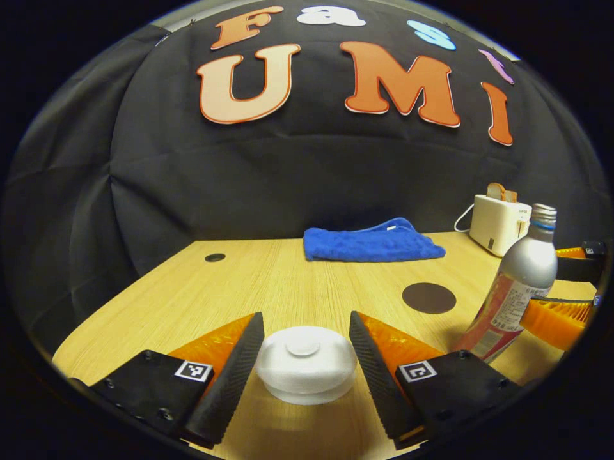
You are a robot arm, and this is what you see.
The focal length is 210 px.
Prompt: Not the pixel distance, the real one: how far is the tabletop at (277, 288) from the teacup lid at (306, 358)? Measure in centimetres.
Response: Between the tabletop at (277, 288) and the teacup lid at (306, 358), the distance is 24.4 cm.

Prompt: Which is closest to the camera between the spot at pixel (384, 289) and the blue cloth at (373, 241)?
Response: Of the spot at pixel (384, 289) and the blue cloth at (373, 241), the lower depth value goes to the spot at pixel (384, 289).

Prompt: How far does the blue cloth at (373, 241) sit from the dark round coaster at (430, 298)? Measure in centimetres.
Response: The real-world distance between the dark round coaster at (430, 298) and the blue cloth at (373, 241) is approximately 22.9 cm.

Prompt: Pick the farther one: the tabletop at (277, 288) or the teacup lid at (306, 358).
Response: Of the tabletop at (277, 288) and the teacup lid at (306, 358), the camera is farther from the tabletop.

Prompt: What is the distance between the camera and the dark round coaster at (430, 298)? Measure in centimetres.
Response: The range from the camera to the dark round coaster at (430, 298) is 27.6 cm.

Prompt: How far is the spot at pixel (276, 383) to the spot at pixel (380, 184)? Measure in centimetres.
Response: Between the spot at pixel (276, 383) and the spot at pixel (380, 184), the distance is 54.7 cm.

